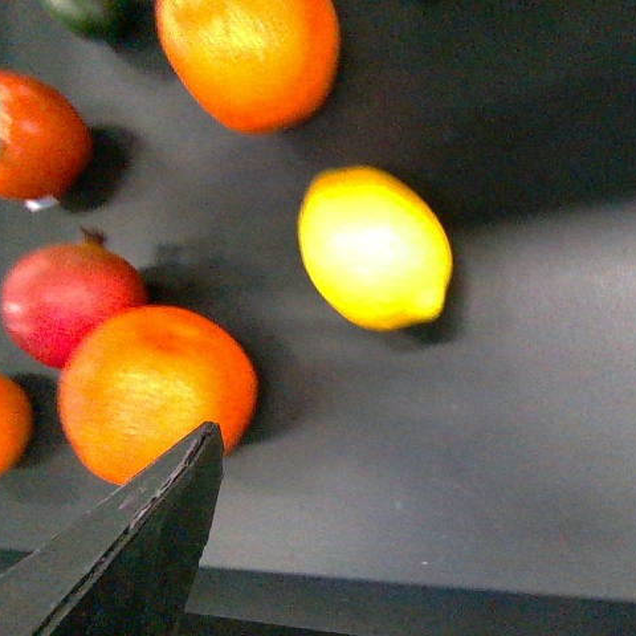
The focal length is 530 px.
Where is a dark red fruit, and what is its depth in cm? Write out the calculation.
Position in the image: (70, 298)
Edge pixels: (11, 337), (117, 254)
Size in pixels = √((117 - 11)² + (337 - 254)²) = 135 px
Physical size ≈ 7.4 cm
Distance = focal length · physical size / size in pixels = 530 · 7.4 / 135 = 29.1 cm
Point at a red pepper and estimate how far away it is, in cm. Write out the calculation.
Position in the image: (19, 133)
Edge pixels: (29, 77), (29, 203)
Size in pixels = 203 - 77 = 126 px
Physical size ≈ 8.4 cm
Distance = focal length · physical size / size in pixels = 530 · 8.4 / 126 = 35.3 cm
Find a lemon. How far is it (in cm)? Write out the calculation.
Position in the image: (374, 247)
Edge pixels: (303, 258), (447, 237)
Size in pixels = √((447 - 303)² + (258 - 237)²) = 146 px
Physical size ≈ 6.6 cm
Distance = focal length · physical size / size in pixels = 530 · 6.6 / 146 = 24.0 cm
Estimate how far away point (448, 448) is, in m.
0.25
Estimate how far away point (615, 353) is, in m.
0.23
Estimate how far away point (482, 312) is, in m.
0.26
